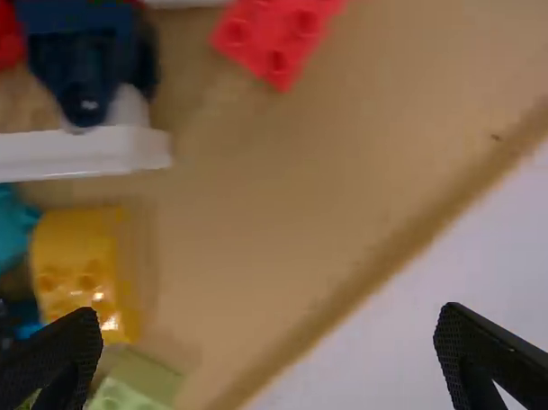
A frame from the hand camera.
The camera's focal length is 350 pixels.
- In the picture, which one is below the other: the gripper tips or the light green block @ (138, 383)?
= the light green block @ (138, 383)
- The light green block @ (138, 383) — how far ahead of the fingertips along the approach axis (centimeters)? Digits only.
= 3.5
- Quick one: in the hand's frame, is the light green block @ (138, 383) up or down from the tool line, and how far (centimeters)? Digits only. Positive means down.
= 7.3
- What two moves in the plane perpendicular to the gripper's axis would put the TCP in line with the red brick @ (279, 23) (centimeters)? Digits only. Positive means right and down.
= (0.4, -7.3)
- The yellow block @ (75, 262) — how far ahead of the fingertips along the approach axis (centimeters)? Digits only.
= 4.2
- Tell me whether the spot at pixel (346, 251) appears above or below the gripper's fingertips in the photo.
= above
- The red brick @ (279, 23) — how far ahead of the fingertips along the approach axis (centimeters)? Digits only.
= 6.5
